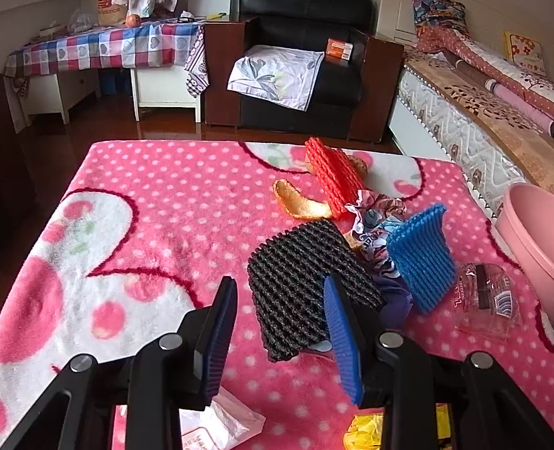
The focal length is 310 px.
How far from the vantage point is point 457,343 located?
0.687 ft

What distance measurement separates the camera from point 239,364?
0.627 feet

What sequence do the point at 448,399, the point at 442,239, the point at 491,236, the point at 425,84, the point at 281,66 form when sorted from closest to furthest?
the point at 448,399, the point at 442,239, the point at 491,236, the point at 425,84, the point at 281,66

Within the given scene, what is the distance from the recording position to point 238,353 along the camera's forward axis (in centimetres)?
19.6

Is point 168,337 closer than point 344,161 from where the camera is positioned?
Yes

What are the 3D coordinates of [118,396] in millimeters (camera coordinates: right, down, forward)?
(-42, 47, 65)

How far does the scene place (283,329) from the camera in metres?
0.182

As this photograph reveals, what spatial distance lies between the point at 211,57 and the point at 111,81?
1017 mm

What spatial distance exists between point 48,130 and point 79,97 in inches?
11.81

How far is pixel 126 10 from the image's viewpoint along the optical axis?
122.5 centimetres

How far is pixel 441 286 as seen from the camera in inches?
9.06

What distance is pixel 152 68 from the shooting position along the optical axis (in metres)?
1.305

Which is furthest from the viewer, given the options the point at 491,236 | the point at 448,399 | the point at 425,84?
the point at 425,84

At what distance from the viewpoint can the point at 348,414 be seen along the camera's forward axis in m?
0.169

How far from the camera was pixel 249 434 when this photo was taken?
4.71 inches

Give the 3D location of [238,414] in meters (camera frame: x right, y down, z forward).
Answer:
(-0.020, 0.095, 0.131)

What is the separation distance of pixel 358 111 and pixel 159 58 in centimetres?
100.0

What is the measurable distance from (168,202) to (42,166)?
54.63 inches

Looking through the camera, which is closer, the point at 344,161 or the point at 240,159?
the point at 344,161

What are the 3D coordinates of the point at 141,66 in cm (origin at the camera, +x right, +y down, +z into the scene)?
(-69.6, -78.9, 129.7)

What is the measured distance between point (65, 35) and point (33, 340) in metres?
1.871

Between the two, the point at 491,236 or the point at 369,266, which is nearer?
the point at 369,266

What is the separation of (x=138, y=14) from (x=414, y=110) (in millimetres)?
1478
